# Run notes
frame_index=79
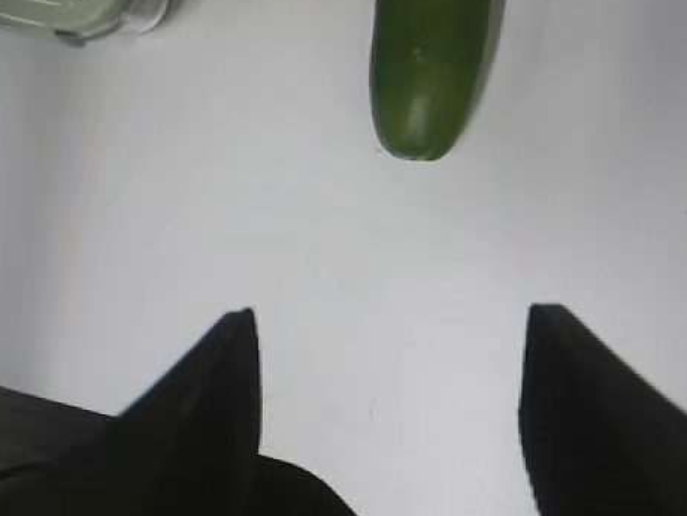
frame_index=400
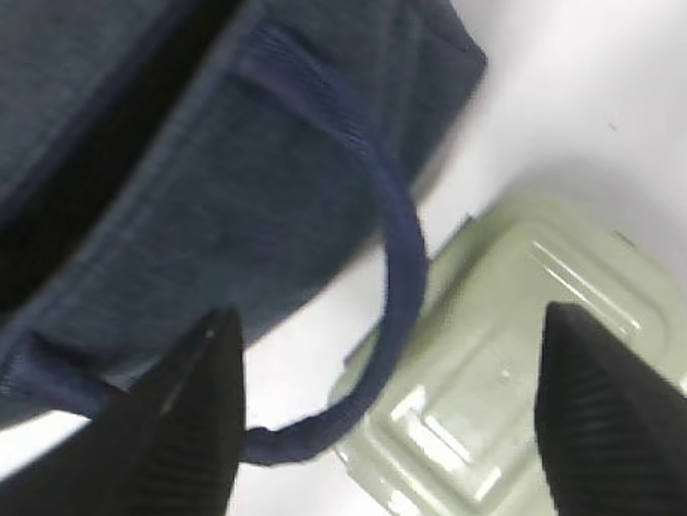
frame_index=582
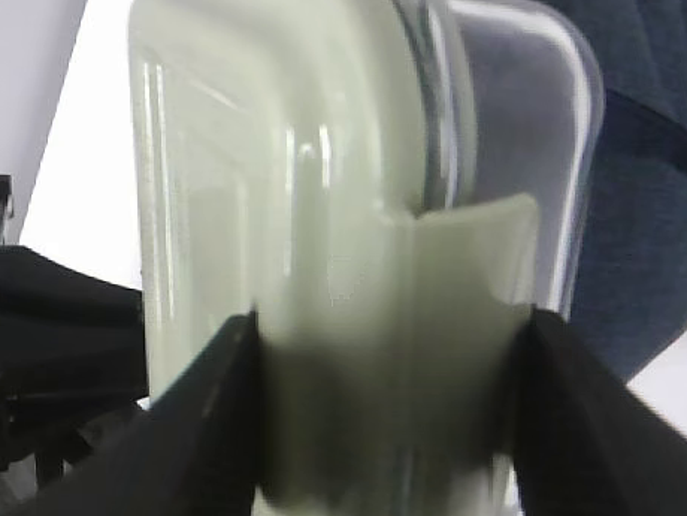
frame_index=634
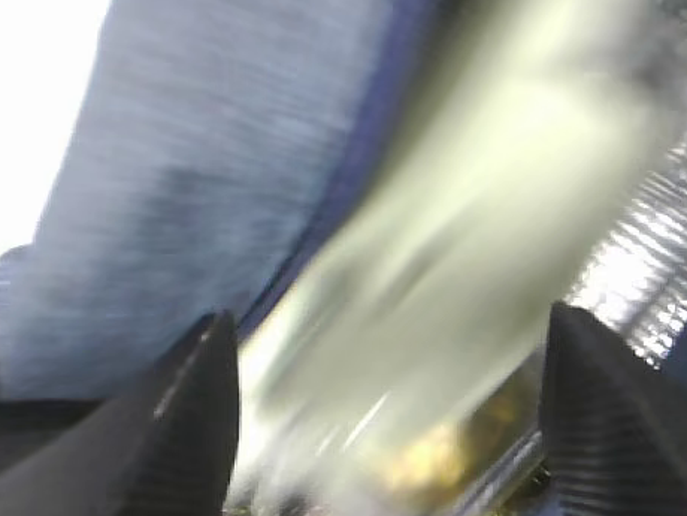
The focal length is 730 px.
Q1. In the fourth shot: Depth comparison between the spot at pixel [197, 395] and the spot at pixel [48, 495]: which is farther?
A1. spot at pixel [197, 395]

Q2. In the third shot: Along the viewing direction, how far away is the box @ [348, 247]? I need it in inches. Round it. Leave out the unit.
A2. 4

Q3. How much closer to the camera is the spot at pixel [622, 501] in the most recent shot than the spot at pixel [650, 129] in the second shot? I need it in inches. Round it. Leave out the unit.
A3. 9

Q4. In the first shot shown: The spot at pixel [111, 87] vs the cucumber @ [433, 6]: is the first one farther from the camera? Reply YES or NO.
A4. YES

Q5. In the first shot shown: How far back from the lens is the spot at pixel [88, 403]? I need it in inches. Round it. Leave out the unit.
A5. 14

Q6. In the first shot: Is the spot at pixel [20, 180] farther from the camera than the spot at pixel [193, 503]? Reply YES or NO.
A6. YES

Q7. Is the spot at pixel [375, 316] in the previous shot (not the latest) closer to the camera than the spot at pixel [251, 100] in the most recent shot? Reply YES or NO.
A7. YES

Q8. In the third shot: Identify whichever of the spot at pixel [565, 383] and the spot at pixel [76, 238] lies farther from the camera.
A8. spot at pixel [76, 238]

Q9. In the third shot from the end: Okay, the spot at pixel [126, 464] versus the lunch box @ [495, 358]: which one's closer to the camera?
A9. spot at pixel [126, 464]

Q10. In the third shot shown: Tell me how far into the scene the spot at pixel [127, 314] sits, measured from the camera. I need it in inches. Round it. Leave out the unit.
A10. 10

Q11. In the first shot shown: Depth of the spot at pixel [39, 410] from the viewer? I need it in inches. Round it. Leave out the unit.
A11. 15

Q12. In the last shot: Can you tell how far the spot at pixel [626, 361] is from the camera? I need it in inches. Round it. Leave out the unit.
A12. 4

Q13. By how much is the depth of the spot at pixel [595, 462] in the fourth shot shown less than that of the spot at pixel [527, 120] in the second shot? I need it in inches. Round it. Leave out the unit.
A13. 10

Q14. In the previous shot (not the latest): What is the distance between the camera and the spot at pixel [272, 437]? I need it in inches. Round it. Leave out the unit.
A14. 4

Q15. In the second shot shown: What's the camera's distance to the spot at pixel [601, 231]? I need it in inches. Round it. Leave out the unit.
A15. 11

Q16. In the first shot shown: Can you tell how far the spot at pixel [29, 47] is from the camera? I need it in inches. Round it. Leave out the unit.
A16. 14

